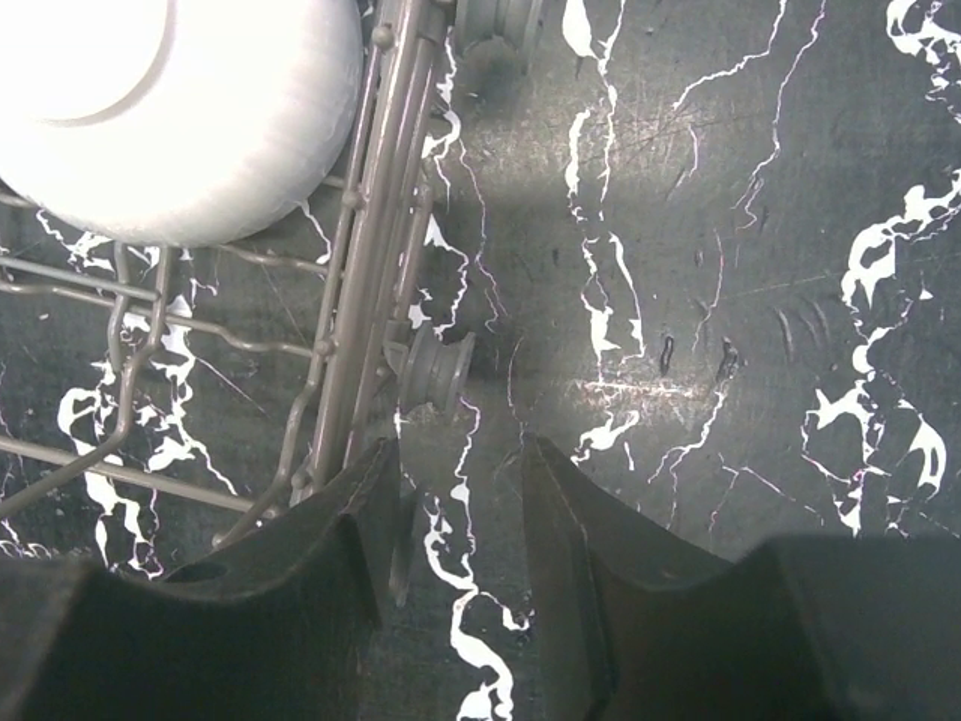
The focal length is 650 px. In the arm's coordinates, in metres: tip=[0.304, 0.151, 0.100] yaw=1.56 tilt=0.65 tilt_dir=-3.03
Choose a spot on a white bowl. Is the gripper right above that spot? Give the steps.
White bowl: pixel (155, 113)
Spot straight below the gripper: (482, 367)
Offset right in the image ≈ -0.077 m
Offset up in the image ≈ 0.078 m
Image right, in the arm's axes = (cos(yaw), sin(yaw)) = (cos(1.56), sin(1.56)) = (0.011, 1.000)
Image up, in the arm's axes = (-sin(yaw), cos(yaw)) = (-1.000, 0.011)
Move = offset right · image right + offset up · image up = -0.077 · (0.011, 1.000) + 0.078 · (-1.000, 0.011) = (-0.079, -0.076) m
New position = tip + move = (0.304, 0.151) + (-0.079, -0.076) = (0.225, 0.075) m
Length of the move = √((-0.079)² + (-0.076)²) = 0.110 m
Lined up (within 0.02 m)? 0.110 ≥ 0.02, so no
